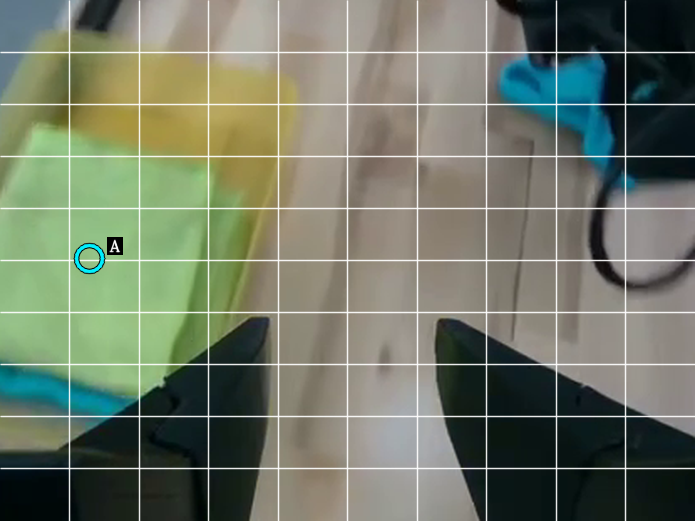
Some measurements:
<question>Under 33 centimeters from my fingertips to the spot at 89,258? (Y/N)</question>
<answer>Y</answer>
